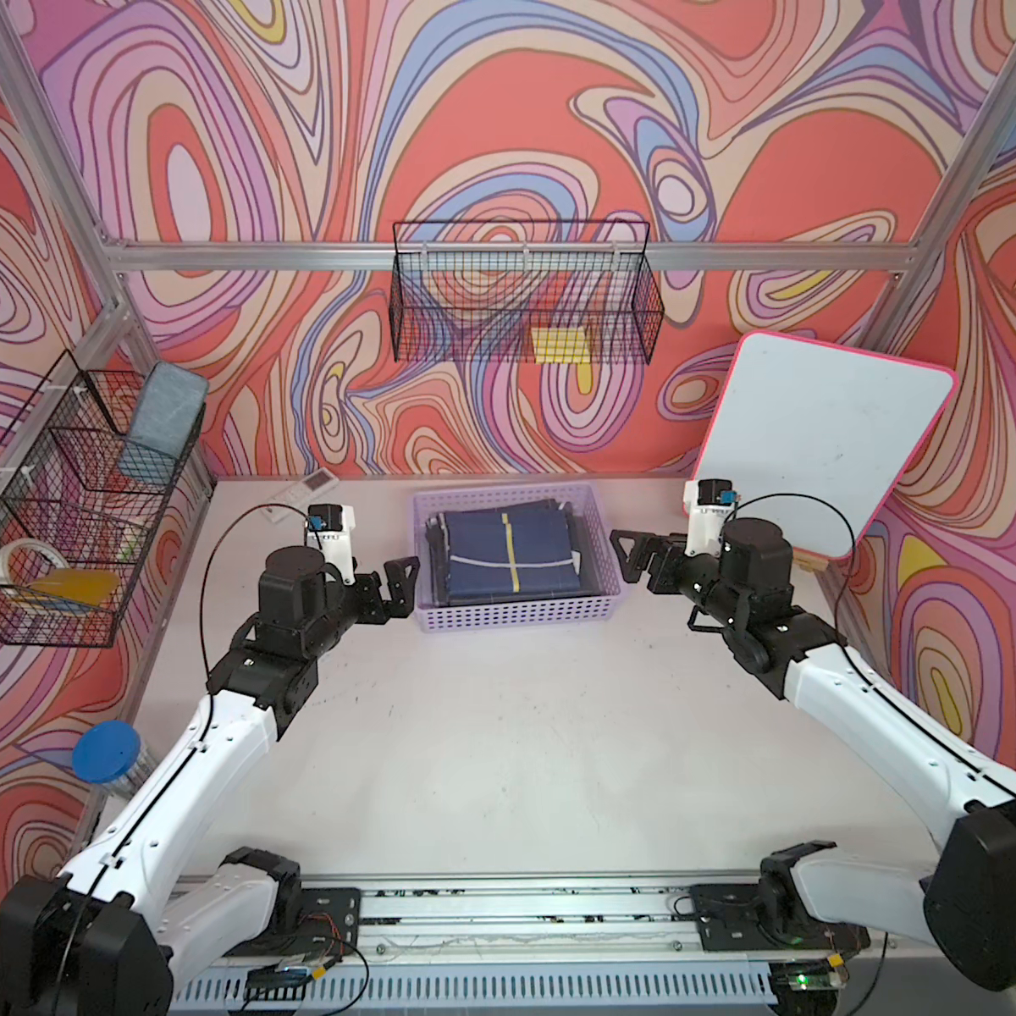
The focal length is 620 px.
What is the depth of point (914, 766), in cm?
46.5
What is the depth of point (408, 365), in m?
1.085
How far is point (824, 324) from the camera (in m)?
1.019
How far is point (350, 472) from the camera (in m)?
1.235
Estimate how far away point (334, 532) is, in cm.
68.3
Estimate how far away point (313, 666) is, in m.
0.599
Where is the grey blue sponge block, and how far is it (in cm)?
(171, 401), 82.2 cm
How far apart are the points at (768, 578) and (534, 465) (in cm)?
68.3
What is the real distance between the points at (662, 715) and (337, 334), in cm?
79.9
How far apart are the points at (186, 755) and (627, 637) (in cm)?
70.0
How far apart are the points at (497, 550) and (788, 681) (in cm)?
54.7
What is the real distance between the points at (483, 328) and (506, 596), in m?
0.445
